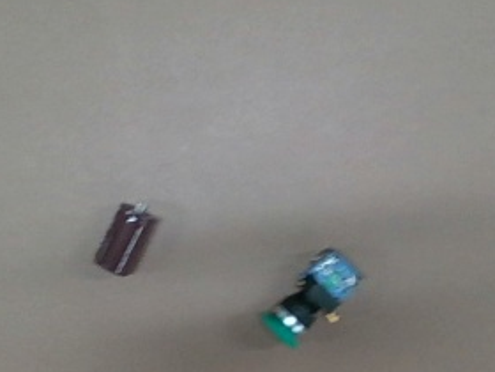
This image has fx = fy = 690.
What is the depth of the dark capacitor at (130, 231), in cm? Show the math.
True size ≈ 5.8 cm
Edges: (110, 272), (144, 203)
Size in the image = √((144 − 110)² + (272 − 203)²) = 77 px
Depth = focal length × true size / size in the image = 690 × 5.8 / 77 = 52.0 cm
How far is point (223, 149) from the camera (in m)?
0.541
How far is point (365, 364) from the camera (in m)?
0.557
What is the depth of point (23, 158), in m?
0.543
